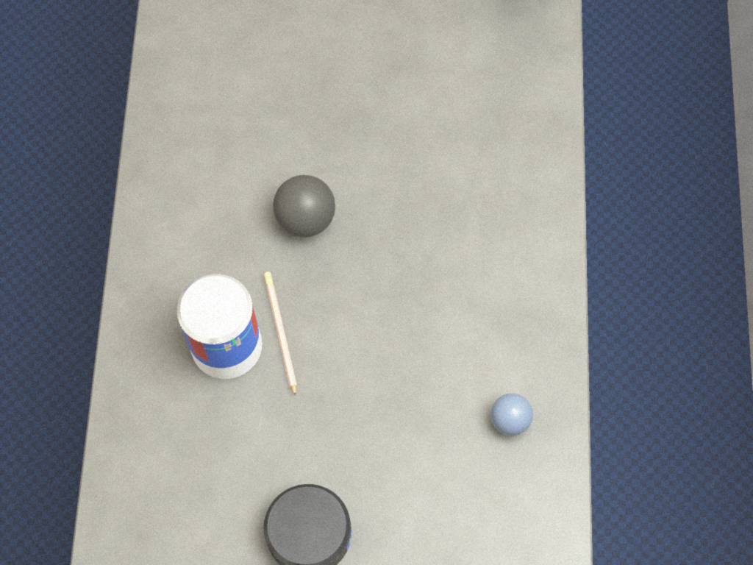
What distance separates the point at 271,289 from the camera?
1.590m

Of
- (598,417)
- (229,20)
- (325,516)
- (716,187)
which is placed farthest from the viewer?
(716,187)

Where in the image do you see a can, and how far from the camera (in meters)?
(307, 527), 1.457 meters

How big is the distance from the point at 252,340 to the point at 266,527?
7.41 inches

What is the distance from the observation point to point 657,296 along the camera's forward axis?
223.3cm

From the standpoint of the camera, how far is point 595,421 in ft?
7.082

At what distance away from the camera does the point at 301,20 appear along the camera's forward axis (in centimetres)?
173.3

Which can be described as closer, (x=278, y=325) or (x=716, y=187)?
(x=278, y=325)

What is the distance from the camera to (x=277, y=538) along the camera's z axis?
1.453 m

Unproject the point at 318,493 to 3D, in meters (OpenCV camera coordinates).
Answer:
(-0.057, 0.207, 1.470)

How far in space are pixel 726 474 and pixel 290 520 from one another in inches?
34.62

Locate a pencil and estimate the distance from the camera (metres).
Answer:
(280, 332), 1.570 metres

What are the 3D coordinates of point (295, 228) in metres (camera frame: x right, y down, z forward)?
(-0.086, -0.057, 1.578)

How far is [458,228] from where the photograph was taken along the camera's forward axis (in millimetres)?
1620

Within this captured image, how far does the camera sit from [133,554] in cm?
148.7

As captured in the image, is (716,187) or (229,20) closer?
(229,20)

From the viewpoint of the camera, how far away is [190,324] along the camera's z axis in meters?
1.465

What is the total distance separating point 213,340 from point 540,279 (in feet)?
1.194

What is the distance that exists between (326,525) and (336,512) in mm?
16
